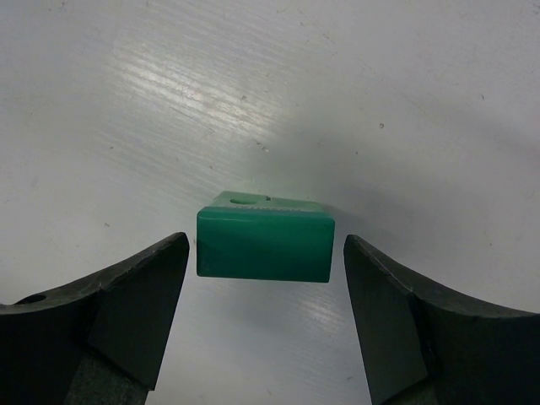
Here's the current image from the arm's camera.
| distance from camera to the small light green notched block | 5.7 inches |
